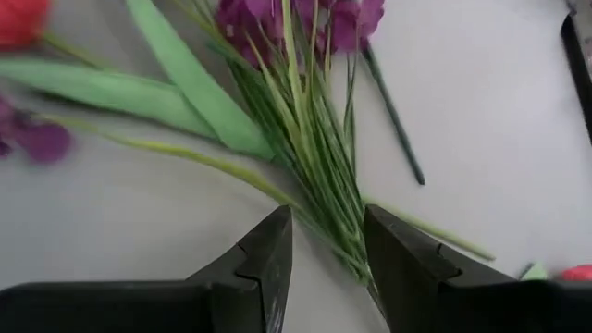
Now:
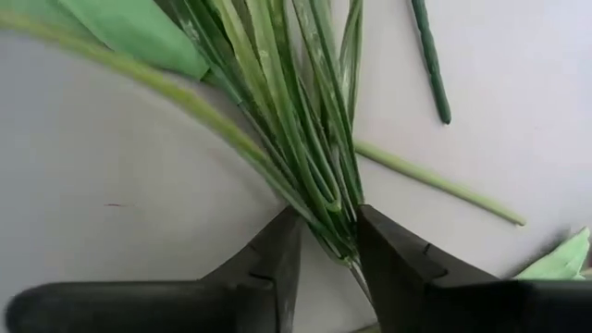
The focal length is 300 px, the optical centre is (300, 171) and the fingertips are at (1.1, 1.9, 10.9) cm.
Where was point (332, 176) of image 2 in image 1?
[351, 213]
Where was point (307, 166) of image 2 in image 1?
[334, 206]
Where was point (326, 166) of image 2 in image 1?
[346, 207]
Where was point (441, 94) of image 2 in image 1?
[415, 164]
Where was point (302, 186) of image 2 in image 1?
[331, 222]
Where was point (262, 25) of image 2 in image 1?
[303, 118]
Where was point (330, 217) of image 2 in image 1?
[352, 245]
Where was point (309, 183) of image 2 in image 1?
[336, 218]
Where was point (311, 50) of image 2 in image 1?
[328, 135]
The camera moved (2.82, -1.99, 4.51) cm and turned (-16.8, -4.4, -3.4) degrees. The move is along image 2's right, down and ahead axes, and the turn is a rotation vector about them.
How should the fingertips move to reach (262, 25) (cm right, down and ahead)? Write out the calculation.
Same point in image 1: (303, 118)
Lens distortion: small
With the camera's turn undone = (303, 118) rotated by (16.8, 4.4, 3.4) degrees = (334, 20)
Shift in x = 334 - 262 = 72 px
Pixels from centre = 334 - 300 = 34 px
Depth = (focal length · move right - pixels from centre · move ahead) / shift = (300 · 2.82 - 34 · 4.51) / 72 = (846 - 153.34) / 72 = 692.66 / 72 = 9.6 cm
Right of the camera = (x - centre x) · depth / focal length = (262 - 300) · 9.6 / 300 = -1.2 cm
Down from the camera = (y - centre y) · depth / focal length = (25 - 171) · 9.6 / 300 = -4.7 cm
Offset = (right, down, depth) - fingertips = (-1.2, -4.7, 9.6) - (1.1, 1.9, 10.9) = (-2.3, -6.6, -1.3) cm
Would closing now pinch that exact spot? no
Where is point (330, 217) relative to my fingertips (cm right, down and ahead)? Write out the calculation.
Same point in image 1: (352, 245)
Lens distortion: small
With the camera's turn undone = (352, 245) rotated by (16.8, 4.4, 3.4) degrees = (372, 160)
Shift in y = 160 - 217 = -57 px
Pixels from centre = 160 - 171 = -11 px
Depth = (focal length · move down - pixels from centre · move ahead) / shift = (300 · (-1.99) - (-11) · 4.51) / (-57) = (-597 - (-49.61)) / (-57) = -547.39 / (-57) = 9.6 cm
Right of the camera = (x - centre x) · depth / focal length = (330 - 300) · 9.6 / 300 = 1.0 cm
Down from the camera = (y - centre y) · depth / focal length = (217 - 171) · 9.6 / 300 = 1.5 cm
Offset = (right, down, depth) - fingertips = (1.0, 1.5, 9.6) - (1.1, 1.9, 10.9) = (-0.1, -0.4, -1.3) cm
Would closing now pinch that exact spot? yes
